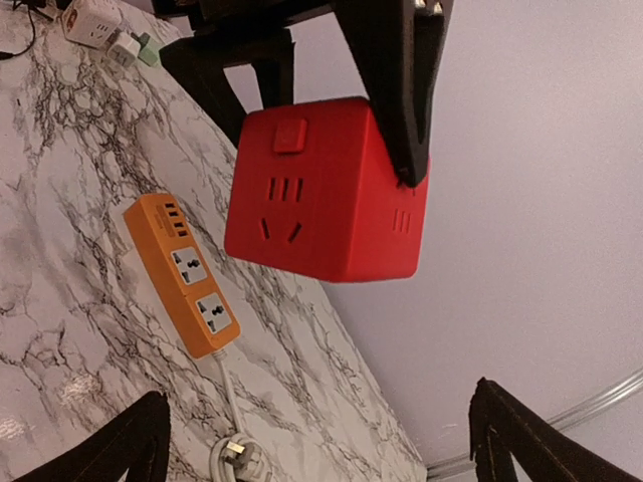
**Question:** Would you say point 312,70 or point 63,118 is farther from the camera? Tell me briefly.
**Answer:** Point 312,70 is the farther one.

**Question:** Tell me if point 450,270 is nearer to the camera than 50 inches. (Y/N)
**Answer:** Y

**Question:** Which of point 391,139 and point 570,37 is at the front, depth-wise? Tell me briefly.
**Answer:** Pretty sure it's point 391,139.

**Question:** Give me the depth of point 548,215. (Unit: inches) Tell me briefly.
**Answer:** Roughly 20 inches.

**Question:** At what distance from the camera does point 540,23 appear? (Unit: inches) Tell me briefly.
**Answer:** Point 540,23 sits about 17 inches away.

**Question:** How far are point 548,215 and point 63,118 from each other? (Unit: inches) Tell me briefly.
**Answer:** They're about 27 inches apart.

